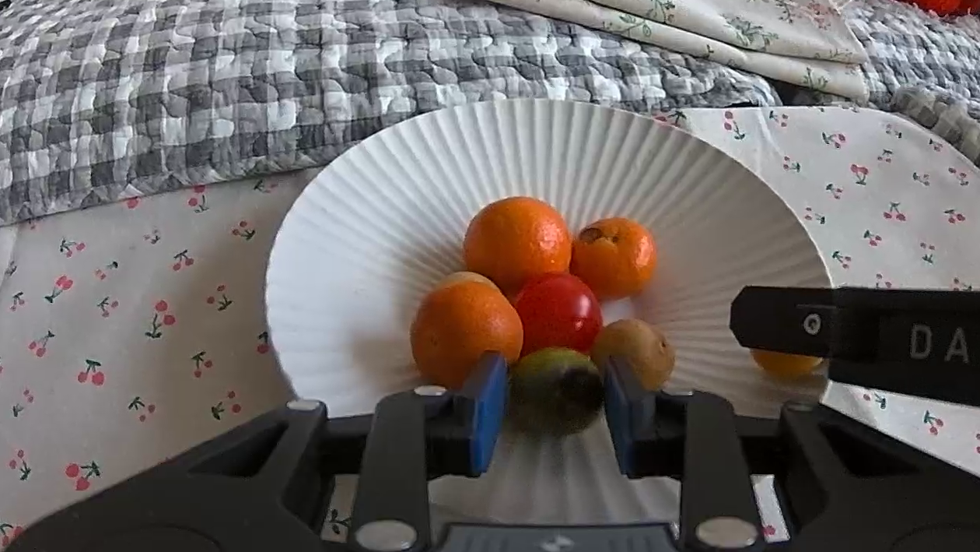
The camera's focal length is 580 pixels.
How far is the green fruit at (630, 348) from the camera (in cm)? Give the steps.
Actual span ≈ 2.8 cm
Edges: (598, 335), (673, 367)
Apparent span = √((673 - 598)² + (367 - 335)²) = 82 px
Distance = focal length · actual span / apparent span = 580 · 2.8 / 82 = 19.8 cm
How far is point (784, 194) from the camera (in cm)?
31.7
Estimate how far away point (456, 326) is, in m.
0.174
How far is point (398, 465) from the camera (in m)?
0.076
